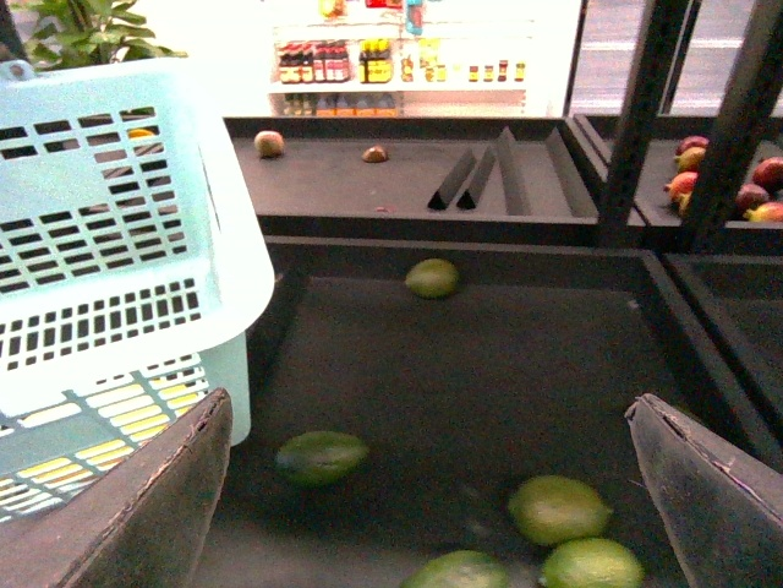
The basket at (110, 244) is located 42.0 cm from the end effector's fingertips.
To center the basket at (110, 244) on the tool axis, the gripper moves 25.7 cm to the left and 10.1 cm down.
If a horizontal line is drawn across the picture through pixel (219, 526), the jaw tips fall above it.
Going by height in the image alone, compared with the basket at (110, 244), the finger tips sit lower.
